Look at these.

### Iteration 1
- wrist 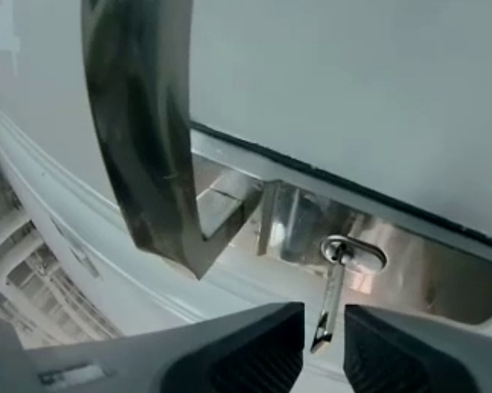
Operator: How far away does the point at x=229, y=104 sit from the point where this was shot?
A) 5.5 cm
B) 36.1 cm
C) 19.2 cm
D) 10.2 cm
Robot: D)
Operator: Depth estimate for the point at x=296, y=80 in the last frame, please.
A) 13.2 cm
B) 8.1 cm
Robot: B)

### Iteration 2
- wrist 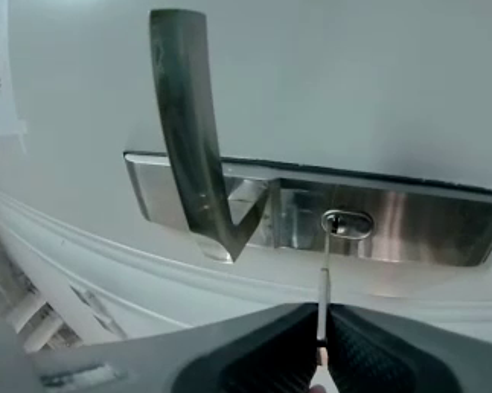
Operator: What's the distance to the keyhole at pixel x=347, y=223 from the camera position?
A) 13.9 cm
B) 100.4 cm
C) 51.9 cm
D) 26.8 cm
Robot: A)
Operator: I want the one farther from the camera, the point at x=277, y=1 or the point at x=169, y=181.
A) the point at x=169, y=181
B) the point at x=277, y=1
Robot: A)
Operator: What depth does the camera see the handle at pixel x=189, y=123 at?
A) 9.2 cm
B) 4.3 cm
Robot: A)
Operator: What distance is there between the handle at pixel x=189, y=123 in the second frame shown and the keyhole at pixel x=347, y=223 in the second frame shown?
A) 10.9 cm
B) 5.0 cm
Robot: A)
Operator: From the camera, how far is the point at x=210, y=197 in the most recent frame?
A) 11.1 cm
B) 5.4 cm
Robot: A)
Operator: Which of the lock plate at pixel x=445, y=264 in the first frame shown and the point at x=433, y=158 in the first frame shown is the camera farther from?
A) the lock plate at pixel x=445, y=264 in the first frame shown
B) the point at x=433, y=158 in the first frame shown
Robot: A)
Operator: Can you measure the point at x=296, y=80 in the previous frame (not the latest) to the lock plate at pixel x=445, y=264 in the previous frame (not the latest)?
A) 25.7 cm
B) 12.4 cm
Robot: B)
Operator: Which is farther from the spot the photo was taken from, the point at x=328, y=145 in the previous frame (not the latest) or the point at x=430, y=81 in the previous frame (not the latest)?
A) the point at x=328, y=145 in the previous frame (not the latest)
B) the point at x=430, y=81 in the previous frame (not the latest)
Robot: A)
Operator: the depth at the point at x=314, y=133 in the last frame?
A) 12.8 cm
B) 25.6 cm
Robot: A)
